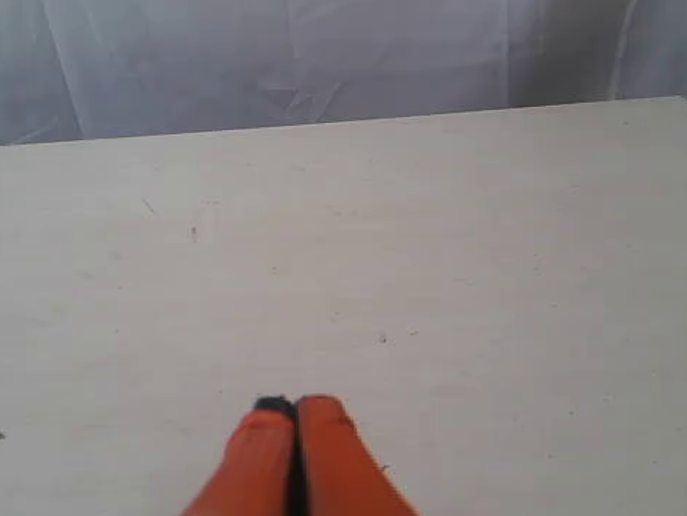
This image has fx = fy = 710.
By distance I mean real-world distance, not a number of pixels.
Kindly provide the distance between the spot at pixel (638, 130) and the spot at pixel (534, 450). 0.360 m
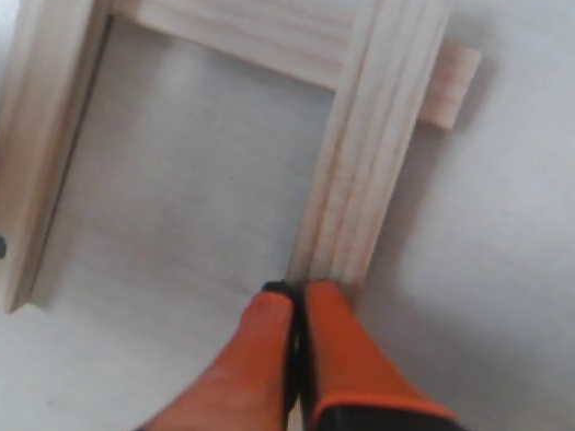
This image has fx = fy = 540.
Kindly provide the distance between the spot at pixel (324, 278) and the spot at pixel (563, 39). 0.072 m
